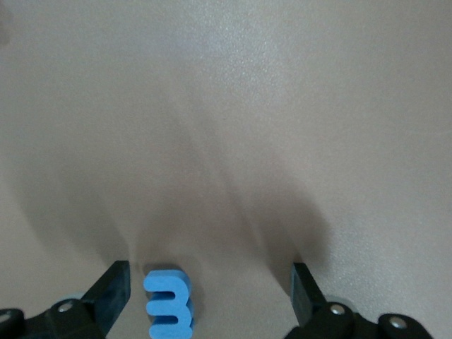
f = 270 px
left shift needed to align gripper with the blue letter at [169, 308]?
yes
